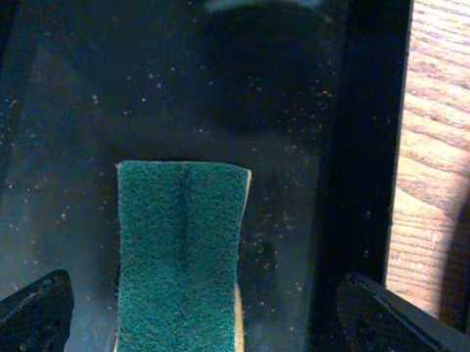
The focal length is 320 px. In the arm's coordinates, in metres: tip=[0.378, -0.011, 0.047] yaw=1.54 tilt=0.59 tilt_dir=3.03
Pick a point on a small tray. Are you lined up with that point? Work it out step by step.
Small tray: at (372, 138)
Spot straight below the gripper: (198, 267)
Gap right in the picture ≈ 0.071 m
Gap up in the picture ≈ 0.055 m
Picture right, in the arm's axes = (cos(yaw), sin(yaw)) = (cos(1.54), sin(1.54)) = (0.031, 1.000)
Picture up, in the arm's axes = (-sin(yaw), cos(yaw)) = (-1.000, 0.031)
Move = gap right × picture right + gap up × picture up = 0.071 × (0.031, 1.000) + 0.055 × (-1.000, 0.031) = (-0.053, 0.073) m
New position = tip + move = (0.378, -0.011) + (-0.053, 0.073) = (0.325, 0.062) m
Distance to move = √((-0.053)² + 0.073²) = 0.090 m
Lined up (within 0.02 m)? 0.090 ≥ 0.02, so no
